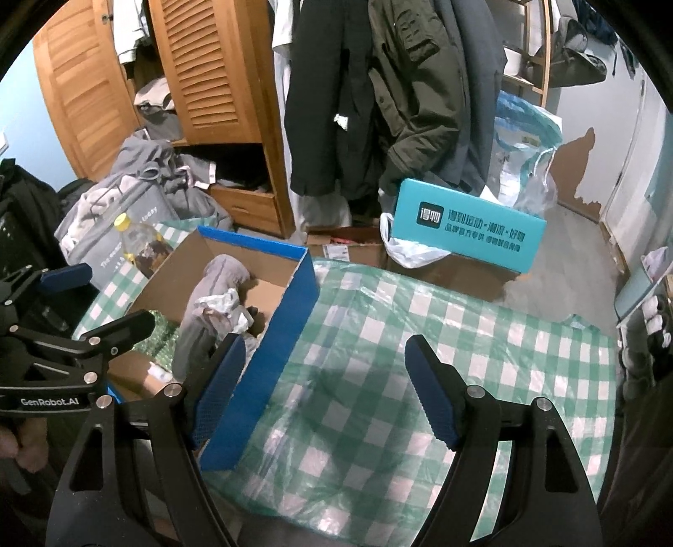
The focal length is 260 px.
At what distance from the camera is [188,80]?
1.915 ft

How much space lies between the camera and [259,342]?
25.8 cm

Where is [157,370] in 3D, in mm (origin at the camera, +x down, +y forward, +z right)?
(162, 338, -277)

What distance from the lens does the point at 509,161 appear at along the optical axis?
40.6cm

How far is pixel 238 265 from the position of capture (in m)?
0.393

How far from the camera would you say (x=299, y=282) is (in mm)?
328

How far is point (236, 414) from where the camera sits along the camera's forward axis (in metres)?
0.238

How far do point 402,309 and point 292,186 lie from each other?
0.436 meters

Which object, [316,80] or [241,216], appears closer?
[316,80]

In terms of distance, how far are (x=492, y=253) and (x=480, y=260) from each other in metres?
0.033

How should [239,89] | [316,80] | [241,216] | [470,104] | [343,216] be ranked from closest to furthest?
1. [470,104]
2. [316,80]
3. [239,89]
4. [343,216]
5. [241,216]

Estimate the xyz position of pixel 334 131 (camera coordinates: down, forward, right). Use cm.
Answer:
(-32.7, 54.0, 1.9)

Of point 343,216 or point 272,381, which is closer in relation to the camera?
point 272,381

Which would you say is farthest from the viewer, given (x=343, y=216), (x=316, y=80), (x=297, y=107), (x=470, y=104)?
(x=343, y=216)

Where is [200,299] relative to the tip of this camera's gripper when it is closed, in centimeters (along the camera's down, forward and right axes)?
(-0.4, 15.1, -14.9)

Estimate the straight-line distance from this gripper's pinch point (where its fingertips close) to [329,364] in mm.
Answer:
227

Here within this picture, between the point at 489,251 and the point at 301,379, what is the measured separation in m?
0.456

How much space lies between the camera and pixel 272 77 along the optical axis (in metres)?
0.605

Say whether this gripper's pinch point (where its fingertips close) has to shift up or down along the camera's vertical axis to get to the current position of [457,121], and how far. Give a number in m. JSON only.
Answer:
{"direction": "up", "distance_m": 0.305}

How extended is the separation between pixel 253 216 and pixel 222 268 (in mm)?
640

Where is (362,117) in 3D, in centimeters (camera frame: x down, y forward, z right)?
(-33.4, 48.5, 7.9)

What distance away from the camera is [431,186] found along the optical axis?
465mm

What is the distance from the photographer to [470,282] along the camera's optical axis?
0.583m

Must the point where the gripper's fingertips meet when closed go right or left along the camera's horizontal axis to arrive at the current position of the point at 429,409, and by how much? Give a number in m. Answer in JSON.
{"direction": "right", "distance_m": 0.036}

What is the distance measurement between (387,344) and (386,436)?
0.134m

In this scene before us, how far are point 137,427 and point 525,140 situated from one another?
0.666 metres

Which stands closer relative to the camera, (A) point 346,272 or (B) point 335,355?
(B) point 335,355
